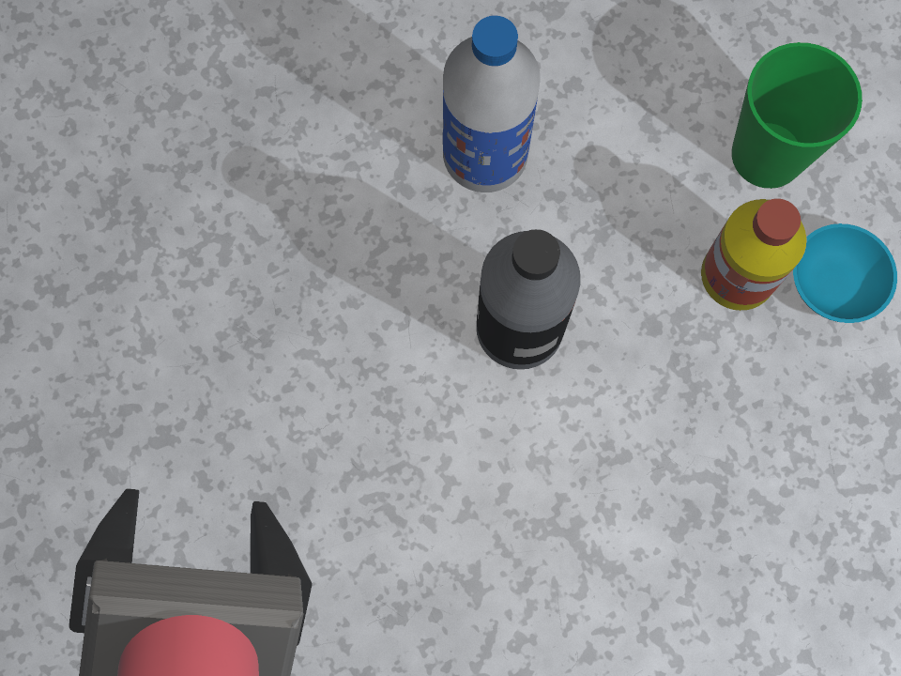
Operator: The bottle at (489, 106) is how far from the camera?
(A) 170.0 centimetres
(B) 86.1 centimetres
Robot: B
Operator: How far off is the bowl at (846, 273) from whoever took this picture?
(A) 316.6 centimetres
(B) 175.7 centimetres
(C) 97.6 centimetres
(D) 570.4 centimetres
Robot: C
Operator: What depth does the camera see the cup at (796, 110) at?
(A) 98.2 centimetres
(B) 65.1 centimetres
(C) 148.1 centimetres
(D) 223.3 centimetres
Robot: A
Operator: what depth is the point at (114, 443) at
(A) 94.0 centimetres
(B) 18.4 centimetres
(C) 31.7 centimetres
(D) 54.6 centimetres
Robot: A
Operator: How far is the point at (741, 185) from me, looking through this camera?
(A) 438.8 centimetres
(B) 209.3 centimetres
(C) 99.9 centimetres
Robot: C
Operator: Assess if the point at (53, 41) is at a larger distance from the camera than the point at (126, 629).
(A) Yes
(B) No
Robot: A
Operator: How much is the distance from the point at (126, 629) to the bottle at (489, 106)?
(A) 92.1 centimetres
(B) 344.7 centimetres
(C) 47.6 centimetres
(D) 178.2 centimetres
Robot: C
